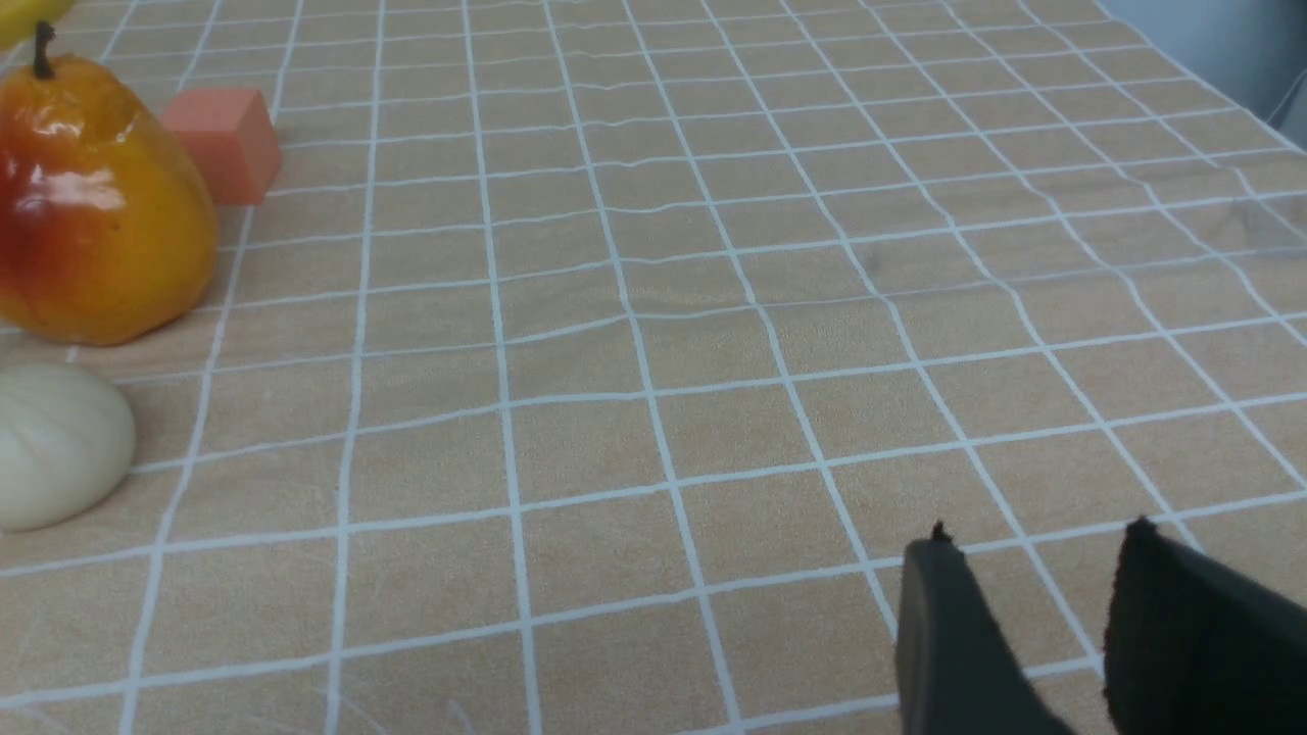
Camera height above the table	204 millimetres
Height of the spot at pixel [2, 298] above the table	30 millimetres
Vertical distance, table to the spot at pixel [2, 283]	36 millimetres
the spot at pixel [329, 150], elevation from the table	0 millimetres
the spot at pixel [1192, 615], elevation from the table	122 millimetres
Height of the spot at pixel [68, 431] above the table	25 millimetres
